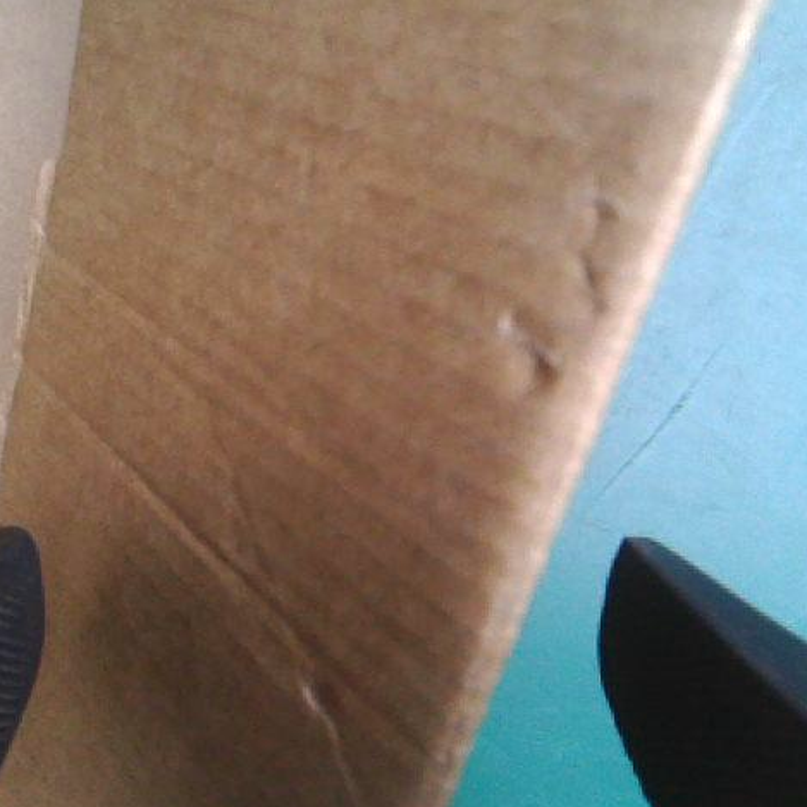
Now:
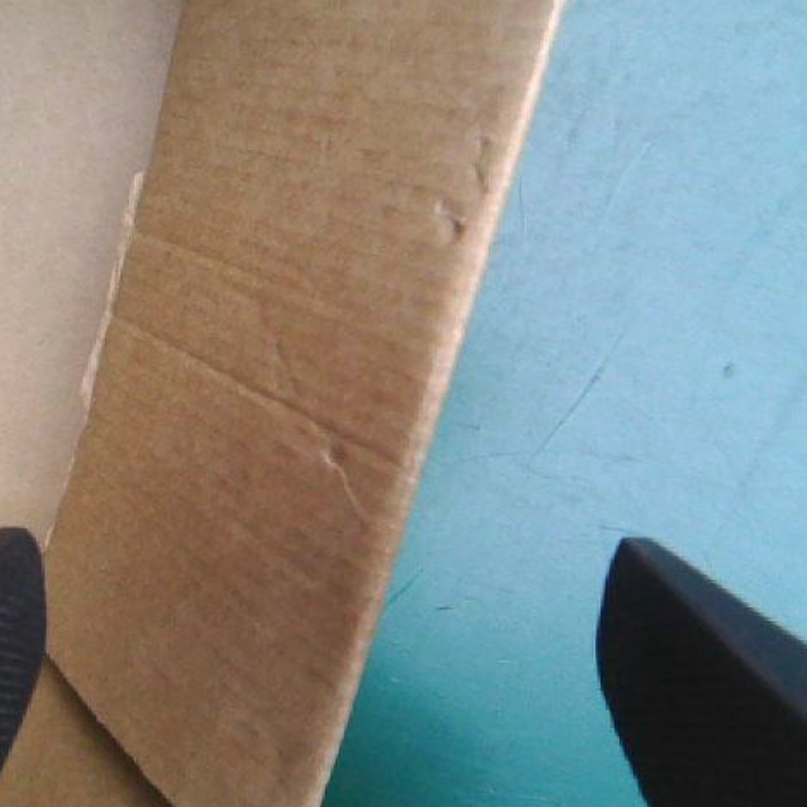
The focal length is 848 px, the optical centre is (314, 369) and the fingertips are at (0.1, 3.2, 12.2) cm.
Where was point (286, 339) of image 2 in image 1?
[247, 477]
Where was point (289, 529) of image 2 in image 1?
[252, 788]
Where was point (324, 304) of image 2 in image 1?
[303, 438]
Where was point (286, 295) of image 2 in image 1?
[247, 405]
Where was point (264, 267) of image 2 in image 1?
[214, 351]
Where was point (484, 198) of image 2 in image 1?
[598, 322]
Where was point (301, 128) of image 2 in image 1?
[269, 131]
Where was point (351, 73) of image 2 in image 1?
[352, 43]
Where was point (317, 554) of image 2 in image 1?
out of view
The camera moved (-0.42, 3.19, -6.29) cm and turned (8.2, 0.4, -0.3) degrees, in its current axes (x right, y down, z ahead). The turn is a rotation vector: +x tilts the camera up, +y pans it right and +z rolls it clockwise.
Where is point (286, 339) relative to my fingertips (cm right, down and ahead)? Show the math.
In image 1: (247, 477)
Lens distortion: small
Corrected for the turn = (247, 477) rotated by (-8.2, -0.4, 0.3) degrees = (238, 603)
Shift in y = 603 - 339 = 264 px
Pixels from centre = 603 - 369 = 234 px
Depth = (focal length * move down - pixels from centre * move ahead) / shift = (848 * 3.19 - 234 * (-6.29)) / 264 = (2705.12 - (-1471.86)) / 264 = 4176.98 / 264 = 15.8 cm
Right of the camera = (x - centre x) * depth / focal length = (286 - 314) * 15.8 / 848 = -0.5 cm
Down from the camera = (y - centre y) * depth / focal length = (339 - 369) * 15.8 / 848 = -0.6 cm
Offset = (right, down, depth) - fingertips = (-0.5, -0.6, 15.8) - (0.1, 3.2, 12.2) = (-0.6, -3.8, 3.6) cm
If I closed now, would that point be between the fingertips? no
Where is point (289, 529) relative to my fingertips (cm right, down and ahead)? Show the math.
In image 1: (252, 788)
Lens distortion: small
Corrected for the turn = (252, 788) rotated by (-8.2, -0.4, 0.3) degrees = (238, 952)
Shift in y = 952 - 529 = 423 px
Pixels from centre = 952 - 369 = 583 px
Depth = (focal length * move down - pixels from centre * move ahead) / shift = (848 * 3.19 - 583 * (-6.29)) / 423 = (2705.12 - (-3667.07)) / 423 = 6372.19 / 423 = 15.1 cm
Right of the camera = (x - centre x) * depth / focal length = (289 - 314) * 15.1 / 848 = -0.4 cm
Down from the camera = (y - centre y) * depth / focal length = (529 - 369) * 15.1 / 848 = 2.8 cm
Offset = (right, down, depth) - fingertips = (-0.4, 2.8, 15.1) - (0.1, 3.2, 12.2) = (-0.5, -0.4, 2.9) cm
If I closed now, would that point be between the fingertips? no
